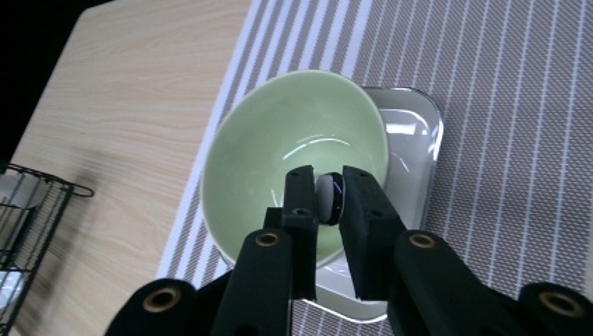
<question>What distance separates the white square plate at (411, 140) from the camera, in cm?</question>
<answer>20.6 centimeters.</answer>
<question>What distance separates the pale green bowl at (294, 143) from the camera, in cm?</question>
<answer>22.5 centimeters.</answer>
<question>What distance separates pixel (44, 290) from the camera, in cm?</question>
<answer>38.0 centimeters.</answer>
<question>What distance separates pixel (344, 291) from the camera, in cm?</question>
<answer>19.9 centimeters.</answer>
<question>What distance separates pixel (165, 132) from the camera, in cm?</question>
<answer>35.4 centimeters.</answer>
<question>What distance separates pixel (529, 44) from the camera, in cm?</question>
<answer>19.2 centimeters.</answer>
